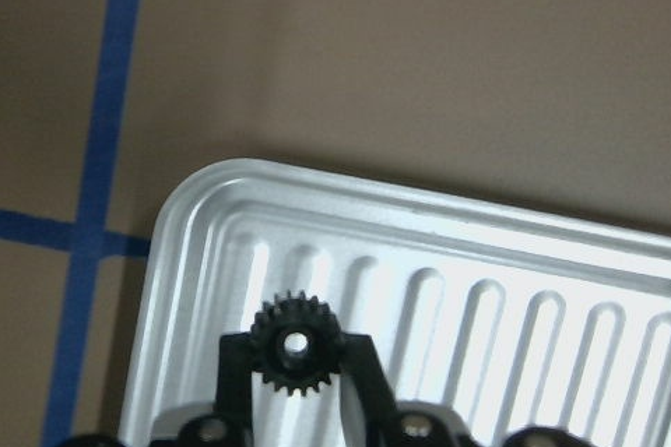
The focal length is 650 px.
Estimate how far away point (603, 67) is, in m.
0.200
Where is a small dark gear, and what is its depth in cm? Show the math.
Pixel: (295, 331)
Opposite edges: (291, 293), (303, 394)
Size in pixels = sqrt((303 - 291)^2 + (394 - 293)^2) = 102 px
True size ≈ 2.3 cm
Depth = focal length * true size / size in pixels = 650 * 2.3 / 102 = 14.7 cm
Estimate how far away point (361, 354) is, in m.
0.146
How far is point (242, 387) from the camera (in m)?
0.132
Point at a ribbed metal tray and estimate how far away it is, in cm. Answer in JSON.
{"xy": [516, 317], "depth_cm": 20.7}
